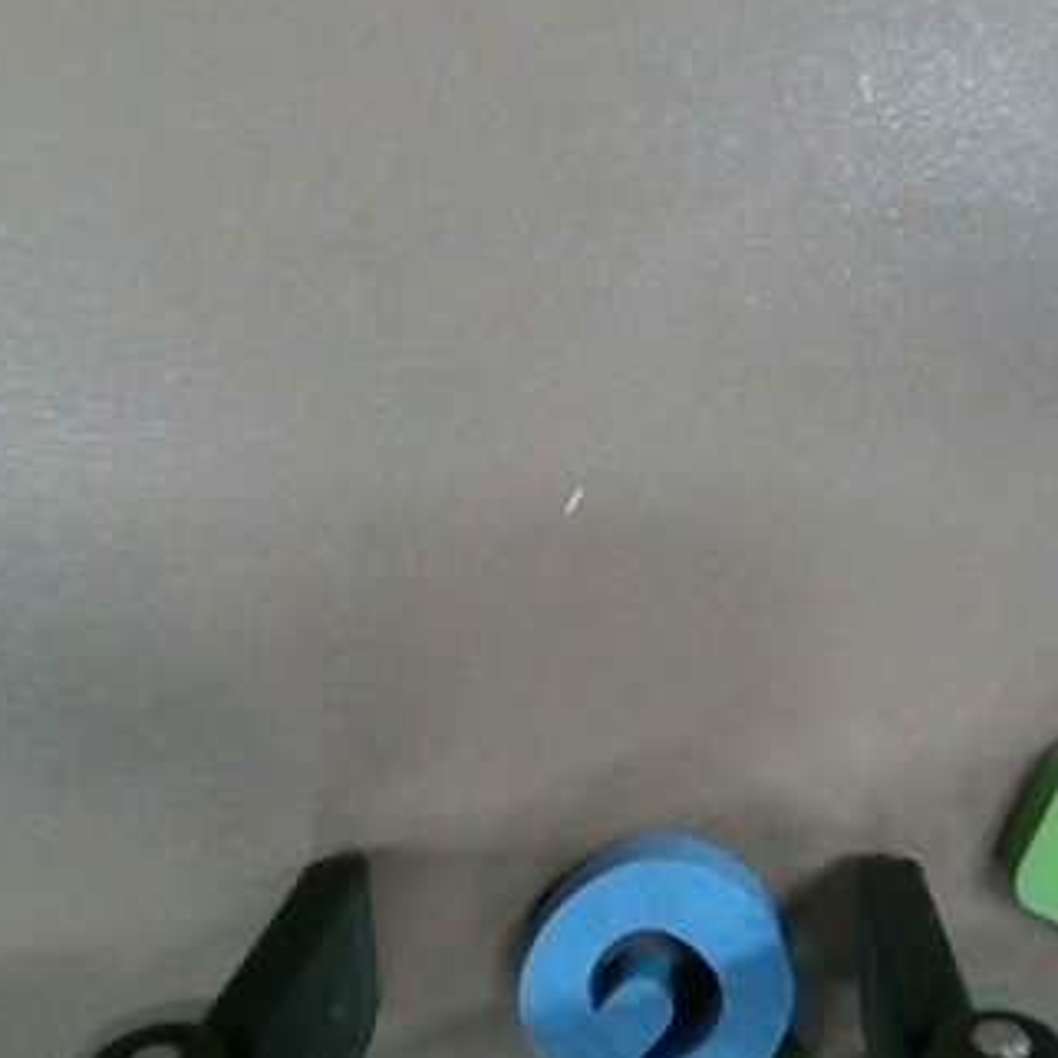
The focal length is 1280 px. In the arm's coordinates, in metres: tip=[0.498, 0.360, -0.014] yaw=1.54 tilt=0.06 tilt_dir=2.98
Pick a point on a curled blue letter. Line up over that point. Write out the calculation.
Curled blue letter: pixel (664, 977)
Going straight down, the gripper lands at: (615, 914)
Offset right in the picture ≈ 0.006 m
Offset up in the picture ≈ -0.003 m
Picture right, in the arm's axes = (cos(yaw), sin(yaw)) = (cos(1.54), sin(1.54)) = (0.031, 1.000)
Picture up, in the arm's axes = (-sin(yaw), cos(yaw)) = (-1.000, 0.031)
Move = offset right × picture right + offset up × picture up = 0.006 × (0.031, 1.000) + (-0.003) × (-1.000, 0.031) = (0.003, 0.006) m
Goal = tip + move = (0.498, 0.360) + (0.003, 0.006) = (0.501, 0.366) m
Distance to move = √(0.003² + 0.006²) = 0.007 m
Lined up already (within 0.02 m)? 0.007 < 0.02, so yes
